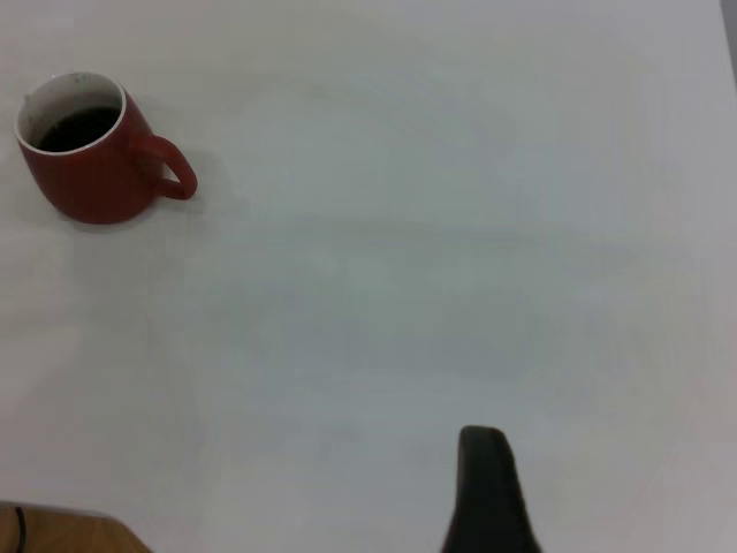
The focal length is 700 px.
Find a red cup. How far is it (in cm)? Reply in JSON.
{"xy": [92, 161], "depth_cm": 50.4}
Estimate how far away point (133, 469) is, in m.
0.470
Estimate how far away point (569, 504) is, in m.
0.461
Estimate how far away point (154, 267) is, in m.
0.549
